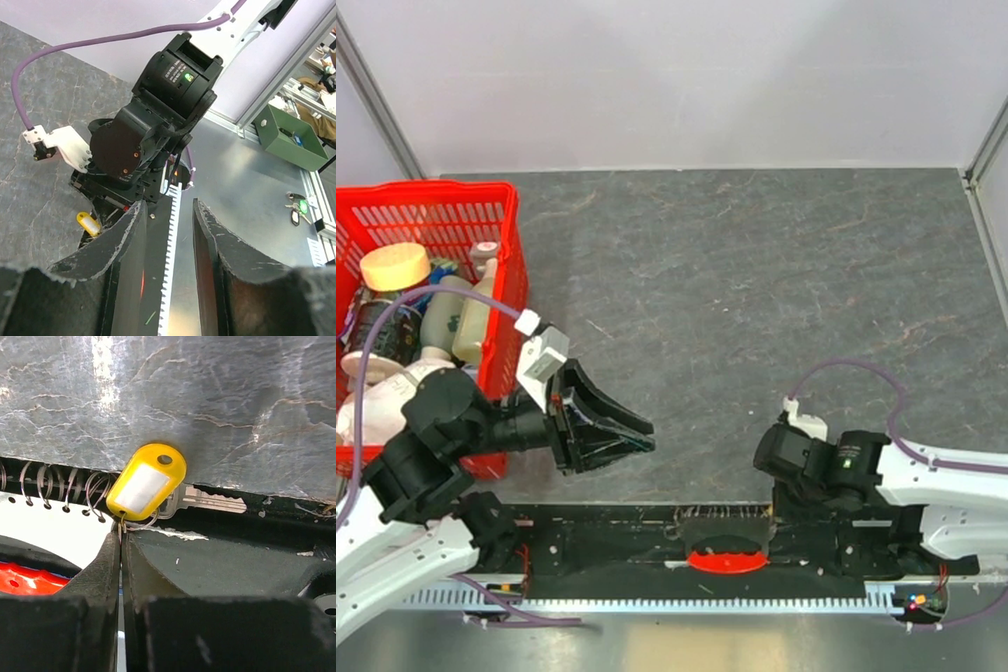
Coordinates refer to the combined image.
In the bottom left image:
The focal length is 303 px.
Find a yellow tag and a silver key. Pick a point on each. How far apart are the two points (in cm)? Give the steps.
Yellow tag: at (147, 482), depth ≈ 12.2 cm
Silver key: at (211, 501), depth ≈ 14.2 cm
Difference in the image plane ≈ 3.3 cm
Depth difference = 14.2 - 12.2 = 2.0 cm
Total distance = √(difference in the image plane² + depth difference²) = √(3.3² + 2.0²) = 3.9 cm
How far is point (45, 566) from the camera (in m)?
0.196
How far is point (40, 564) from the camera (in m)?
0.196
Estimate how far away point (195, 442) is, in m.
0.112
